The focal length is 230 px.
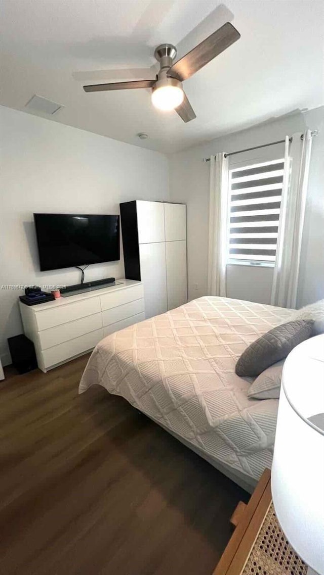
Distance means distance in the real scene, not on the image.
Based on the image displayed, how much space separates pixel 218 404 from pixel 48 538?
1038mm

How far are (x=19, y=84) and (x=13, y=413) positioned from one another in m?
2.76

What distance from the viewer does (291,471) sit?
397mm

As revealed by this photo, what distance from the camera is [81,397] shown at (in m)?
2.07

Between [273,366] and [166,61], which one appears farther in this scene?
[166,61]

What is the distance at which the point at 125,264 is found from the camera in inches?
142

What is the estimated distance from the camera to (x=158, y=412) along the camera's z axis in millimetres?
1421

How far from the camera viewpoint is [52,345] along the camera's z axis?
2.47m

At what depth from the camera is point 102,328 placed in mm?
2912

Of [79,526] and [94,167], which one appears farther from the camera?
[94,167]

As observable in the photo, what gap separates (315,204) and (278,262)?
77 cm

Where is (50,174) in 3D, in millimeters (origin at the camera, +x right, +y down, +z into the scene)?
(-1281, -1310, 2699)

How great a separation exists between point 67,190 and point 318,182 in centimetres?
296

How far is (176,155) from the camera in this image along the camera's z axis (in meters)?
3.92

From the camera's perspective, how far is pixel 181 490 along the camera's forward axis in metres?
1.31

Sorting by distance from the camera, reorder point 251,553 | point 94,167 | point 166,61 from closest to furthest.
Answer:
1. point 251,553
2. point 166,61
3. point 94,167

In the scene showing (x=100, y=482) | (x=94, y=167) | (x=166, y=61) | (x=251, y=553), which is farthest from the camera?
(x=94, y=167)

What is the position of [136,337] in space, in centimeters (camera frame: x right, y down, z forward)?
(-20, 39, 185)

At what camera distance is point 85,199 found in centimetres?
305

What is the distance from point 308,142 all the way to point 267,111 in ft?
1.87

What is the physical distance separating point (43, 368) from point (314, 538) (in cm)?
260

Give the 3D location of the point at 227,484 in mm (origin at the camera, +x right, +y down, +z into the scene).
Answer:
(371, 1128, 1337)

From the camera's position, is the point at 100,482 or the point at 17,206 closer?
the point at 100,482
